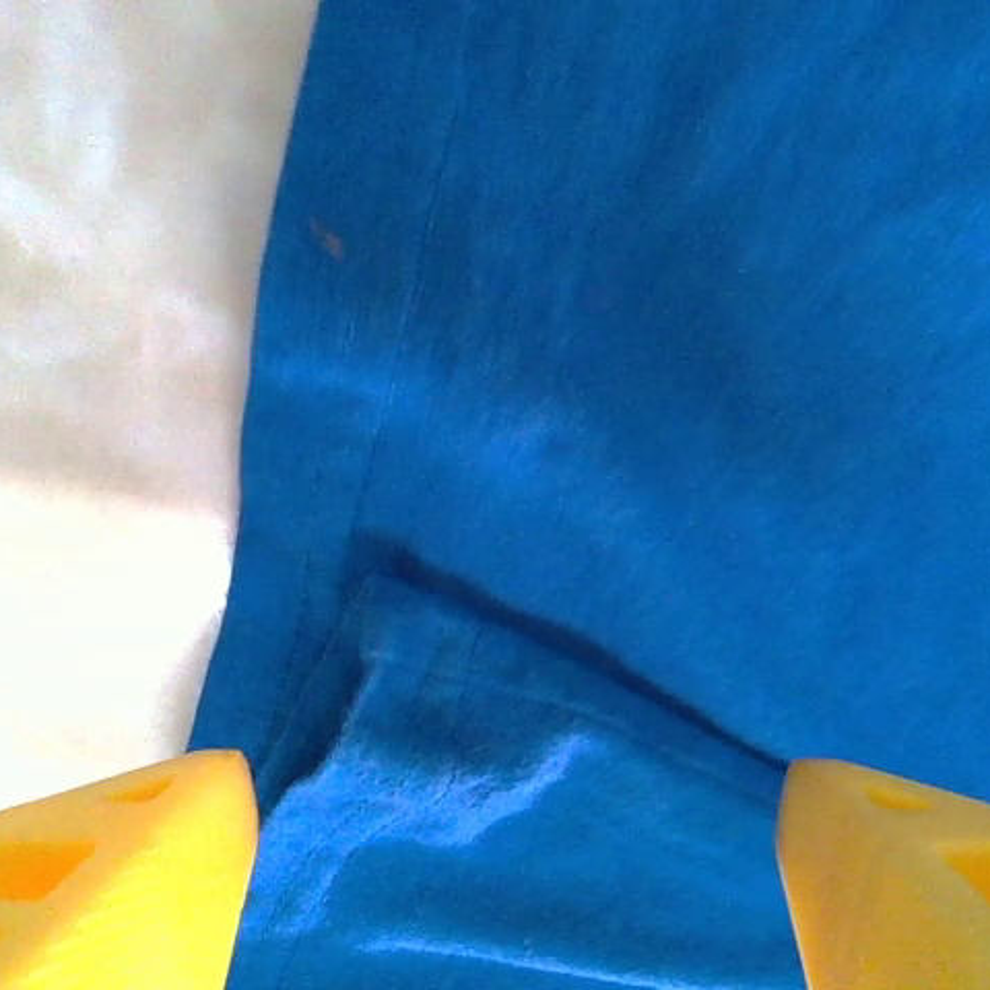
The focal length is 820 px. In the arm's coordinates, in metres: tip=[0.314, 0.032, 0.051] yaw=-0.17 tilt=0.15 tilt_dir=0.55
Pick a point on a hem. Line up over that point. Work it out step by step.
Hem: at (308, 599)
Going straight down, the gripper lands at: (494, 661)
Offset right in the picture ≈ -0.027 m
Offset up in the picture ≈ 0.010 m
Picture right, in the arm's axes = (cos(yaw), sin(yaw)) = (cos(-0.17), sin(-0.17)) = (0.986, -0.169)
Picture up, in the arm's axes = (-sin(yaw), cos(yaw)) = (0.169, 0.986)
Move = offset right * picture right + offset up * picture up = -0.027 * (0.986, -0.169) + 0.010 * (0.169, 0.986) = (-0.025, 0.014) m
Goal = tip + move = (0.314, 0.032) + (-0.025, 0.014) = (0.289, 0.046) m
Length of the move = sqrt((-0.025)^2 + 0.014^2) = 0.029 m
Already lined up (within 0.02 m)? 0.029 >= 0.02, so no
